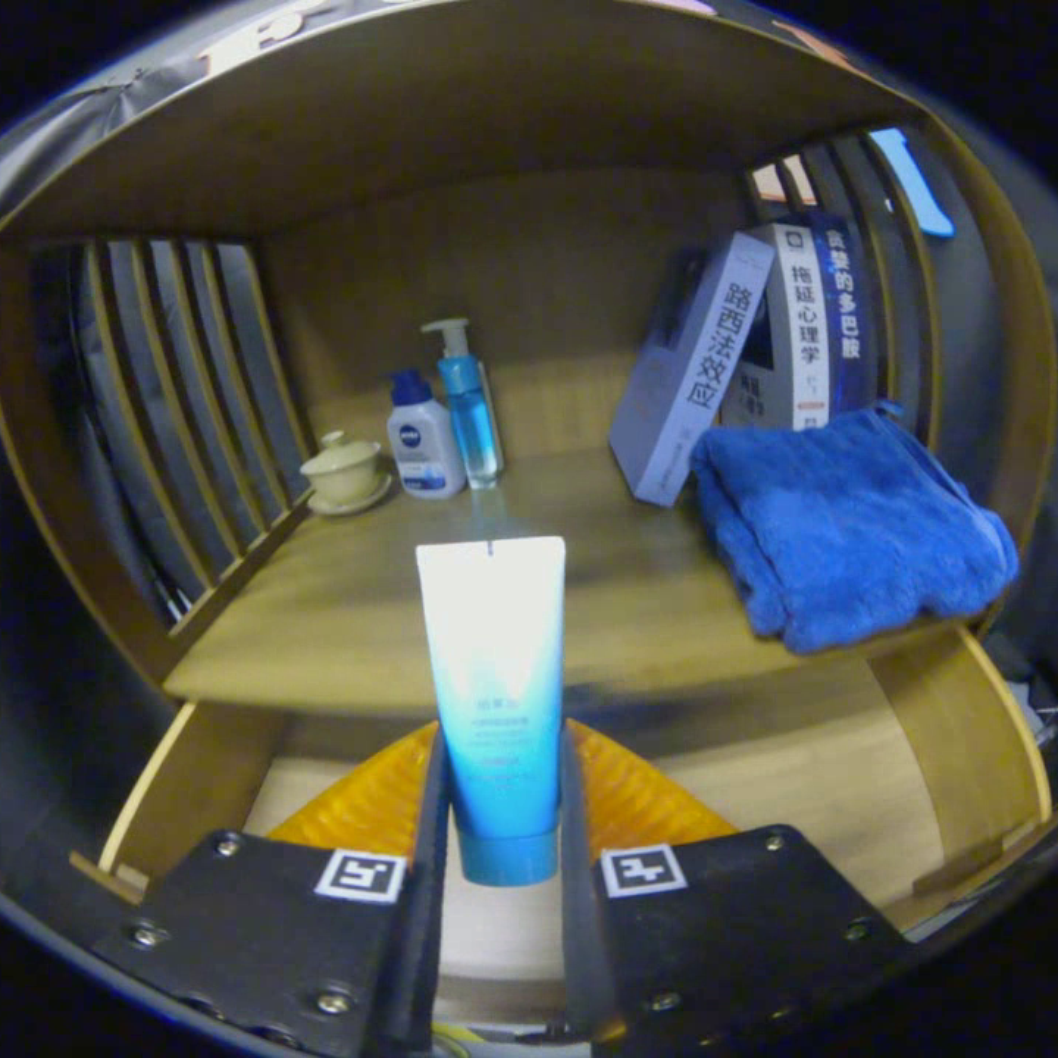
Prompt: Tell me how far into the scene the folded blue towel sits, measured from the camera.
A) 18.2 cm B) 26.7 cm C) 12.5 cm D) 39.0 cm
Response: A

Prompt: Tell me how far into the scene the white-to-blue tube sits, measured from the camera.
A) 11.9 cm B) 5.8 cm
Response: A

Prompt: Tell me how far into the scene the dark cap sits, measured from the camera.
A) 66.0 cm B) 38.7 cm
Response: B

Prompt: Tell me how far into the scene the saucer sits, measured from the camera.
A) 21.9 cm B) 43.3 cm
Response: B

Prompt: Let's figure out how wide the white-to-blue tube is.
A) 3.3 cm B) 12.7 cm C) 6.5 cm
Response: A

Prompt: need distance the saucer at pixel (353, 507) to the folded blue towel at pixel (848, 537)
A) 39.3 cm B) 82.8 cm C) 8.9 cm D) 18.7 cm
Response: A

